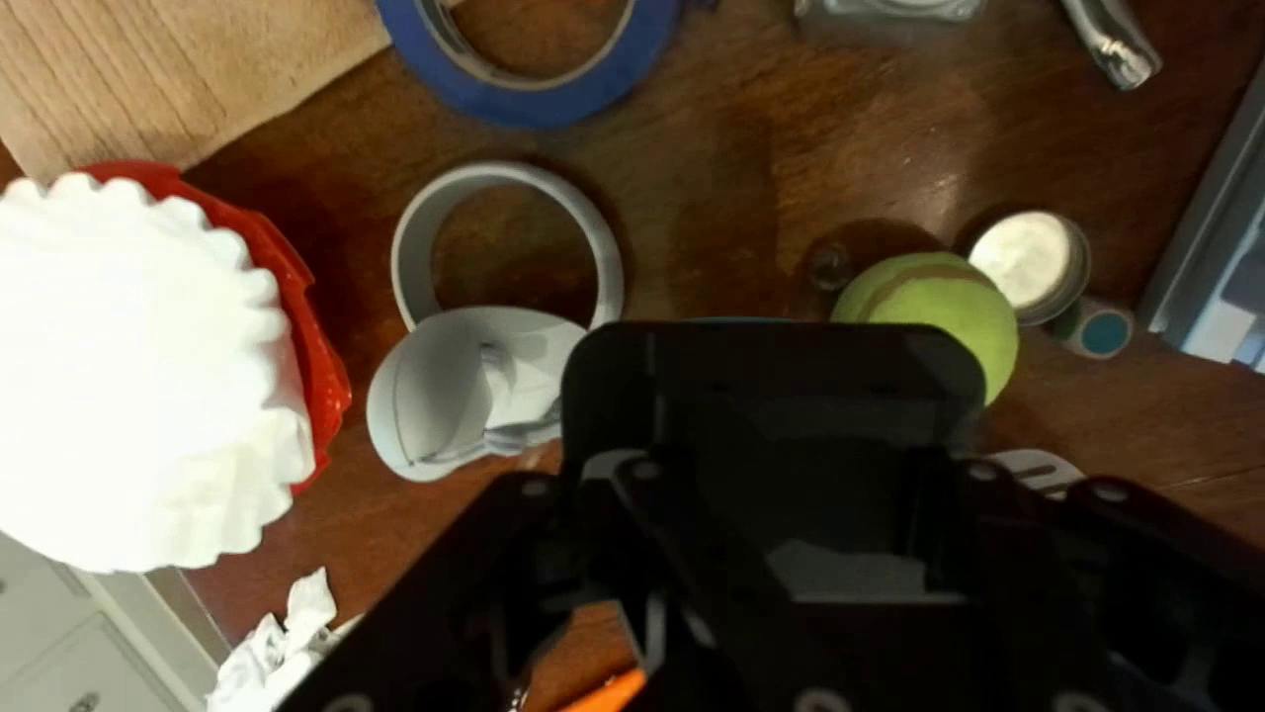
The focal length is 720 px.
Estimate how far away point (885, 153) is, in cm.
27.4
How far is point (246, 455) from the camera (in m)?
0.276
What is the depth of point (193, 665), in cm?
142.7
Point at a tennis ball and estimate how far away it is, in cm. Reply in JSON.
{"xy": [924, 288], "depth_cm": 22.2}
